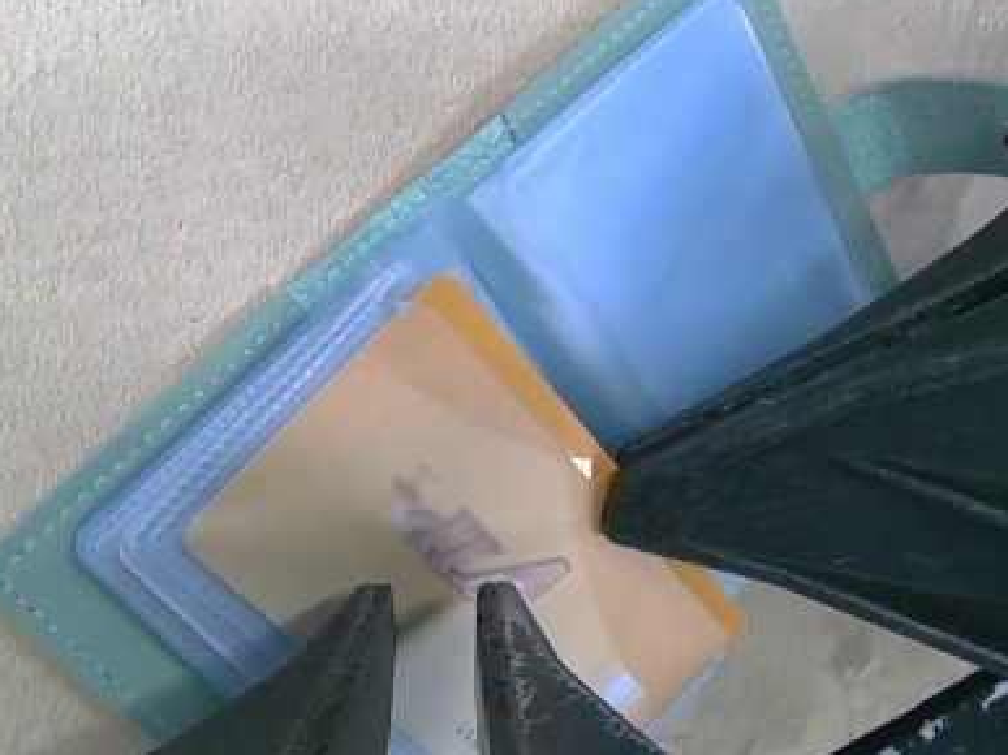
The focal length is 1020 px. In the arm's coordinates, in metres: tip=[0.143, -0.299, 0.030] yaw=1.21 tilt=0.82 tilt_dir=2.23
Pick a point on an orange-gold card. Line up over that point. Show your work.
Orange-gold card: at (436, 472)
Where the gripper would land: (405, 589)
Error right in the picture ≈ 0.005 m
Error up in the picture ≈ 0.018 m
Picture right, in the arm's axes = (cos(yaw), sin(yaw)) = (cos(1.21), sin(1.21)) = (0.353, 0.936)
Picture up, in the arm's axes = (-sin(yaw), cos(yaw)) = (-0.936, 0.353)
Move = error right * picture right + error up * picture up = 0.005 * (0.353, 0.936) + 0.018 * (-0.936, 0.353) = (-0.015, 0.011) m
Target = tip + move = (0.143, -0.299) + (-0.015, 0.011) = (0.128, -0.288) m
Length of the move = sqrt((-0.015)^2 + 0.011^2) = 0.019 m
Already lined up (within 0.02 m)? 0.019 < 0.02, so yes
